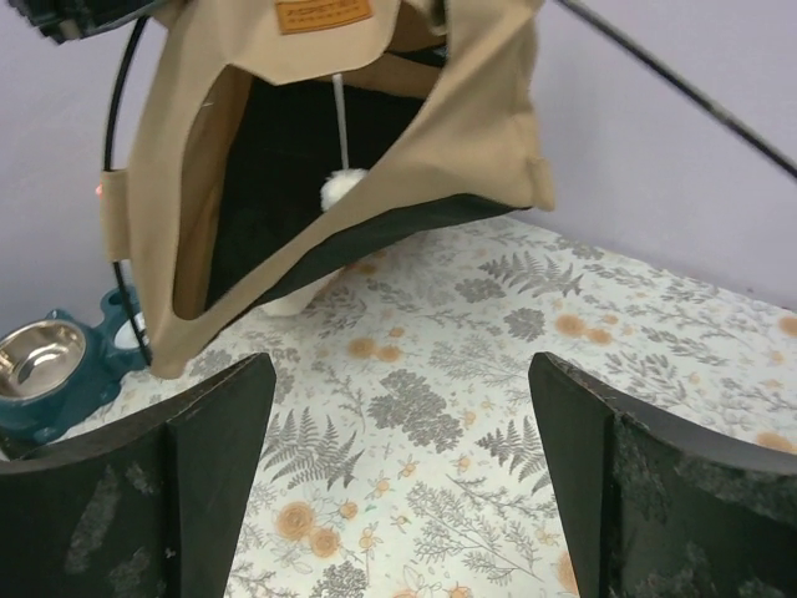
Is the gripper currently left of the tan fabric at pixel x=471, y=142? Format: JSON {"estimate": true}
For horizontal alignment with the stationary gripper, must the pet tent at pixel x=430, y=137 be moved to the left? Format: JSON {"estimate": true}
